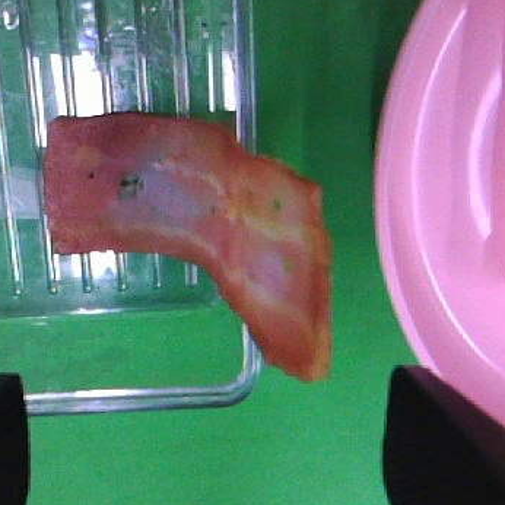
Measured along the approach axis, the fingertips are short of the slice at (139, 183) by 10.5 cm.
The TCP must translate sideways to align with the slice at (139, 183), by 1.7 cm to the left.
